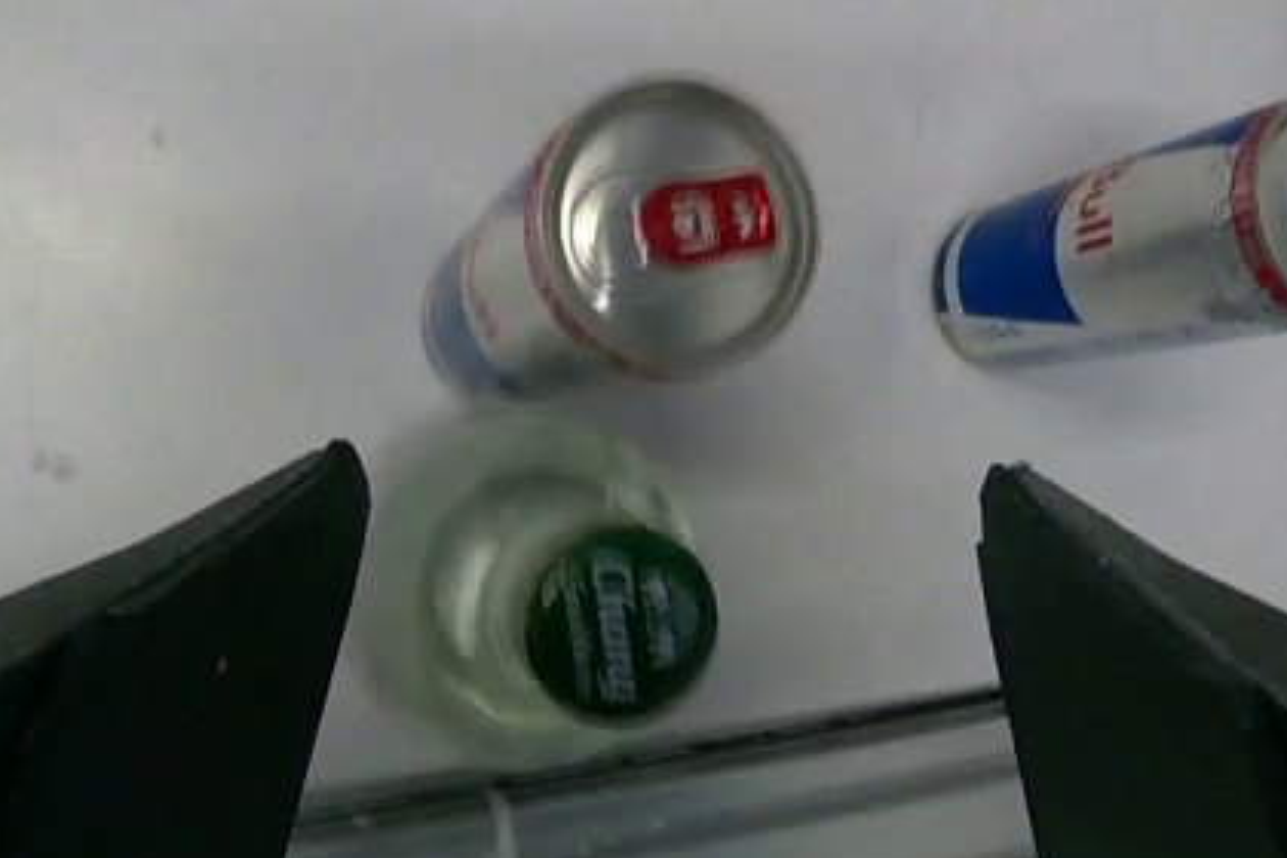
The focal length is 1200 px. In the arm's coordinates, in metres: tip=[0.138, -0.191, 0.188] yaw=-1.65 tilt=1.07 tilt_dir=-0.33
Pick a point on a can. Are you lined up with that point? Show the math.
Can: pixel (1267, 222)
Spot straight below the gripper: (583, 488)
Error right in the image ~ 0.156 m
Error up in the image ~ 0.060 m
Image right, in the arm's axes = (cos(yaw), sin(yaw)) = (cos(-1.65), sin(-1.65)) = (-0.079, -0.997)
Image up, in the arm's axes = (-sin(yaw), cos(yaw)) = (0.997, -0.079)
Move = error right * image right + error up * image up = 0.156 * (-0.079, -0.997) + 0.060 * (0.997, -0.079) = (0.047, -0.160) m
Goal = tip + move = (0.138, -0.191) + (0.047, -0.160) = (0.185, -0.351) m
Length of the move = sqrt(0.047**2 + (-0.160)**2) = 0.167 m
Lined up (within 0.02 m)? 0.167 >= 0.02, so no
